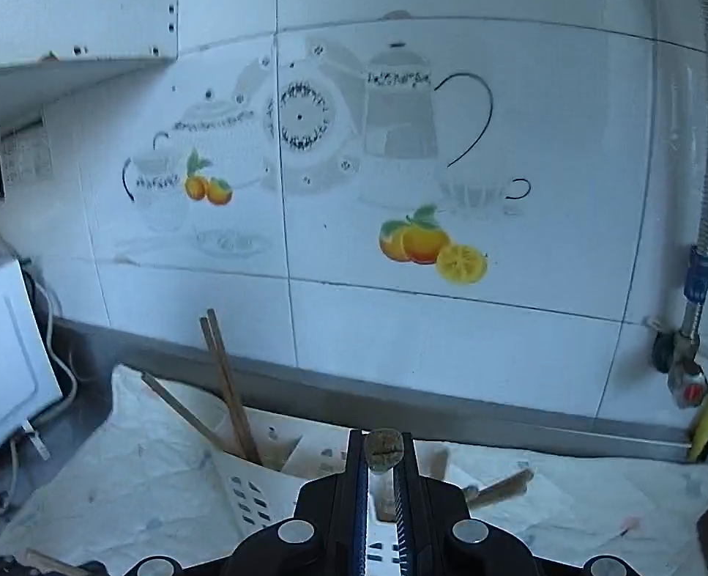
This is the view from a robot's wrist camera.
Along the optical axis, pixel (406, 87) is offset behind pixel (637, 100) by 3 inches.
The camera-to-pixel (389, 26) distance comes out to 13 inches.
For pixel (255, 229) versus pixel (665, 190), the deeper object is pixel (255, 229).
